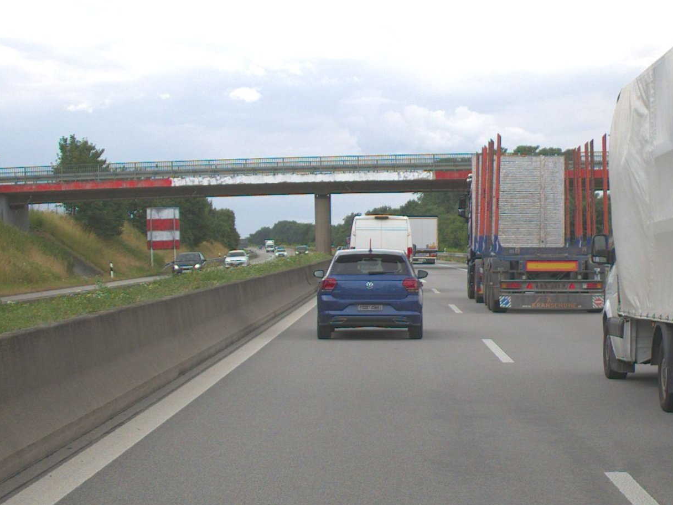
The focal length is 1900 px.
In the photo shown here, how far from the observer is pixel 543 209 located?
165 ft

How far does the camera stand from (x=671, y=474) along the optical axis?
41.1 feet

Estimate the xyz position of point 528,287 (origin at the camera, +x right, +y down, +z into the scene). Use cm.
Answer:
(407, 74, 4021)

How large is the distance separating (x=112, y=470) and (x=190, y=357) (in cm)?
886

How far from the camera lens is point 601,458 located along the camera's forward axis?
13.6 meters

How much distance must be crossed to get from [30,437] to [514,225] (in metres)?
28.3

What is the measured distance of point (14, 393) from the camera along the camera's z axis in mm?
13039

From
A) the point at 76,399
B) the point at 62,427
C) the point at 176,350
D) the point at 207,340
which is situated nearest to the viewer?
the point at 62,427

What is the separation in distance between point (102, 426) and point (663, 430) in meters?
4.60

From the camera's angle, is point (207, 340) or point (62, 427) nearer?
point (62, 427)

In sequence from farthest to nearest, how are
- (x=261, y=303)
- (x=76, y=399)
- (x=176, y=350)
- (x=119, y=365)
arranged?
(x=261, y=303)
(x=176, y=350)
(x=119, y=365)
(x=76, y=399)

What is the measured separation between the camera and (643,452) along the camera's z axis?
45.7 ft

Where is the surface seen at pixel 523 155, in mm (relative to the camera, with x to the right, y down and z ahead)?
(4966, -2562, 50299)

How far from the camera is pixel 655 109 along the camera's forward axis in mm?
17911

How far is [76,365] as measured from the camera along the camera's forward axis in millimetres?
15405

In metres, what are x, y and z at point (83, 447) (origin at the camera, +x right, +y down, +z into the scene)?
(-1.90, 1.45, 14.27)

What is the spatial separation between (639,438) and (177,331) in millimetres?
8183

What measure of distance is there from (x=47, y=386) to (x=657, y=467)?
4.51 m

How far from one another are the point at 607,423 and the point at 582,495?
179 inches

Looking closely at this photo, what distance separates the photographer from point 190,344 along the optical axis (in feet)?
73.8

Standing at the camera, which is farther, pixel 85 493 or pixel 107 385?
pixel 107 385

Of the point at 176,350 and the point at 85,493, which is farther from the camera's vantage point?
the point at 176,350

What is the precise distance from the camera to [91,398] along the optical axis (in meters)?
15.4
